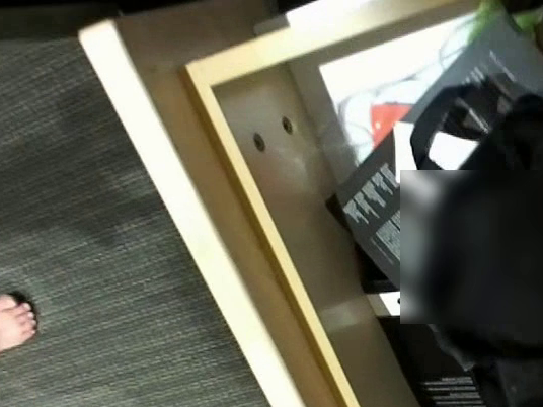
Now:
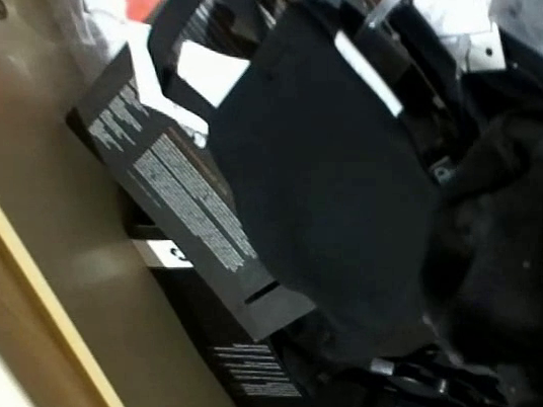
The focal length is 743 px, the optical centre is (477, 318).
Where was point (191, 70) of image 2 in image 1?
[439, 153]
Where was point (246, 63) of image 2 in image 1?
[481, 143]
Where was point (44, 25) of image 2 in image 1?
[311, 137]
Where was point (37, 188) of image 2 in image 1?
[312, 254]
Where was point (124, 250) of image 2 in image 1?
[360, 303]
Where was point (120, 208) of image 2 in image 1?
[359, 269]
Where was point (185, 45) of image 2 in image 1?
[437, 135]
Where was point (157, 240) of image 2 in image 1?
[388, 292]
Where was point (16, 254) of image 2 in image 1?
[301, 302]
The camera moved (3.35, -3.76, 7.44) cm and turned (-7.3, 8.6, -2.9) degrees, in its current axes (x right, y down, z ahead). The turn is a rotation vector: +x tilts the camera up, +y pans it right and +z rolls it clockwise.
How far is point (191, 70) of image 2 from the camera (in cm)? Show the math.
Same point in image 1: (439, 153)
Lens distortion: small
Without the rotation = (439, 153) rotated by (7.3, -8.6, 2.9) degrees = (333, 41)
Disparity in x = 333 - 191 = 142 px
Pixels from centre = 333 - 477 = -144 px
Depth = (focal length * move right - pixels from centre * move ahead) / disparity = (743 * 3.35 - (-144) * 7.44) / 142 = (2489.05 - (-1071.36)) / 142 = 3560.41 / 142 = 25.1 cm
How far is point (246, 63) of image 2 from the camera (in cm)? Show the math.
Same point in image 1: (481, 143)
Lens distortion: small
Without the rotation = (481, 143) rotated by (7.3, -8.6, 2.9) degrees = (378, 35)
Disparity in x = 378 - 246 = 132 px
Pixels from centre = 378 - 477 = -99 px
Depth = (focal length * move right - pixels from centre * move ahead) / disparity = (743 * 3.35 - (-99) * 7.44) / 132 = (2489.05 - (-736.56)) / 132 = 3225.61 / 132 = 24.4 cm
